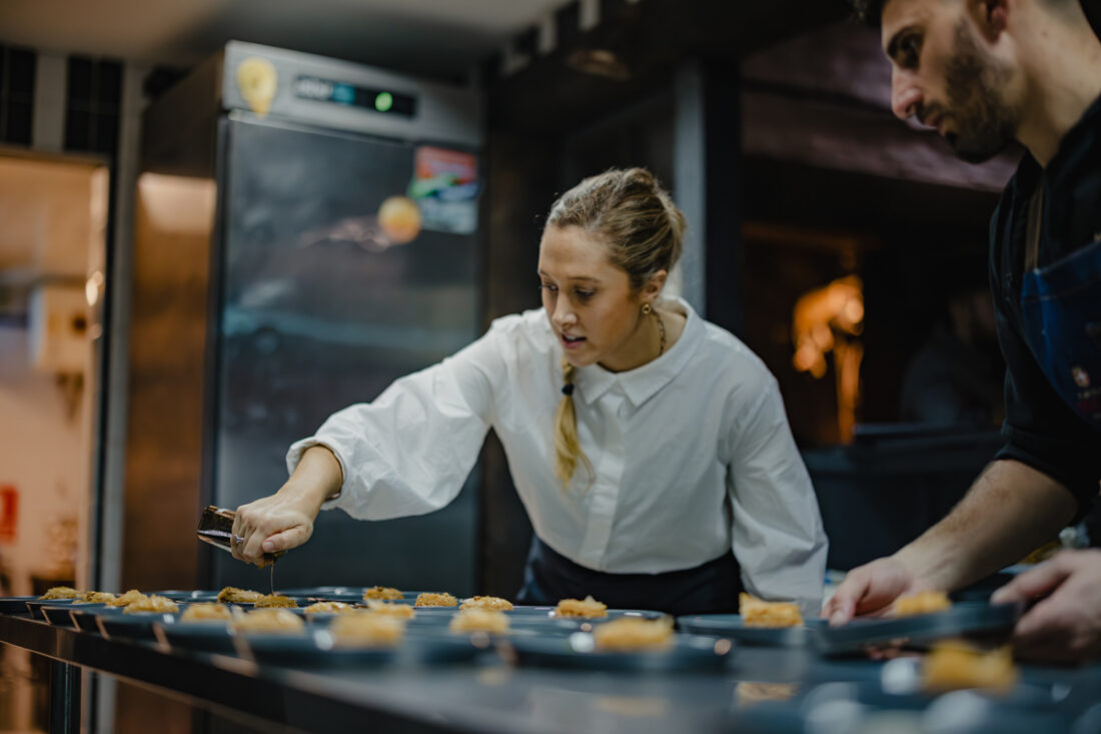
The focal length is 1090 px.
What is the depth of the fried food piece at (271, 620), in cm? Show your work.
Edges: (230, 620), (303, 620)
Actual span ≈ 6.3 cm
Apparent span = 303 - 230 = 73 px
Depth = focal length × actual span / apparent span = 1090 × 6.3 / 73 = 94.1 cm
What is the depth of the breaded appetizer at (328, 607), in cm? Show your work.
Edges: (303, 609), (352, 609)
Actual span ≈ 5.7 cm
Apparent span = 352 - 303 = 49 px
Depth = focal length × actual span / apparent span = 1090 × 5.7 / 49 = 126.8 cm
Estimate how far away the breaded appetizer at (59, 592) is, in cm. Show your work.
Edges: (45, 593), (81, 592)
Actual span ≈ 4.9 cm
Apparent span = √((81 - 45)² + (593 - 592)²) = 36 px
Depth = focal length × actual span / apparent span = 1090 × 4.9 / 36 = 148.4 cm
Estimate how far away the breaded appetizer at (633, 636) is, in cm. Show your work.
Edges: (593, 634), (674, 634)
Actual span ≈ 6.2 cm
Apparent span = 674 - 593 = 81 px
Depth = focal length × actual span / apparent span = 1090 × 6.2 / 81 = 83.4 cm
